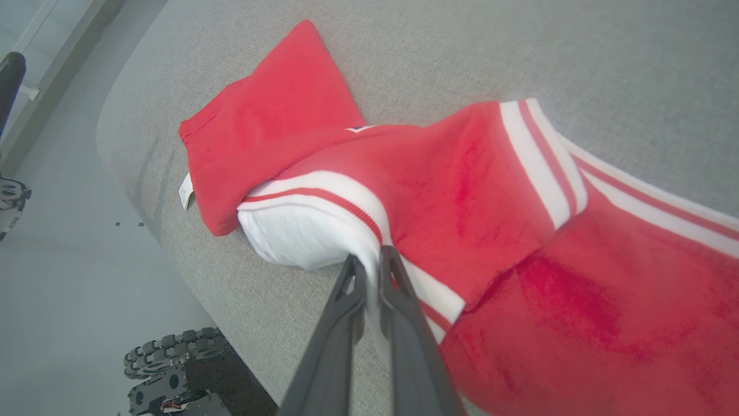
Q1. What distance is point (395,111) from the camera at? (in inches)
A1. 9.1

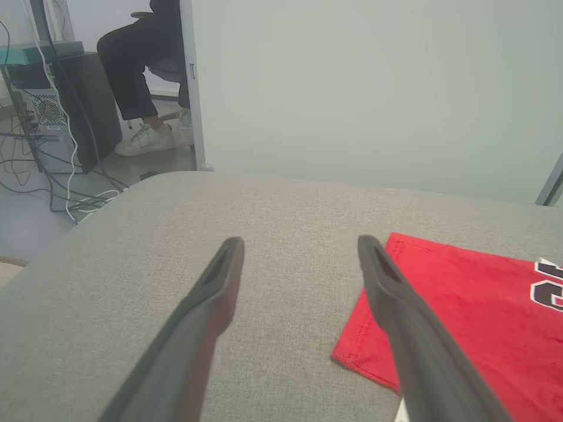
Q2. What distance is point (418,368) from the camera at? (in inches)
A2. 2.2

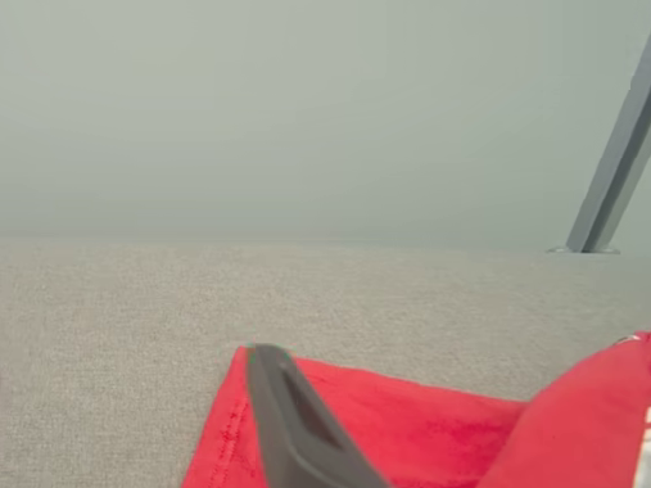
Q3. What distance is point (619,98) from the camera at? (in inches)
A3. 35.4

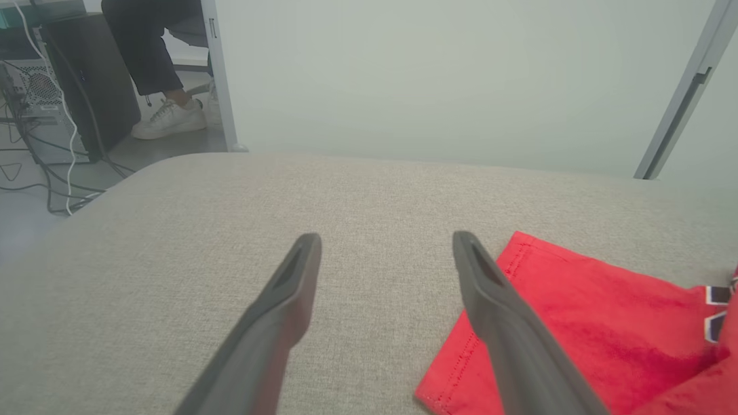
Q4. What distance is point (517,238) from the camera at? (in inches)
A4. 10.8

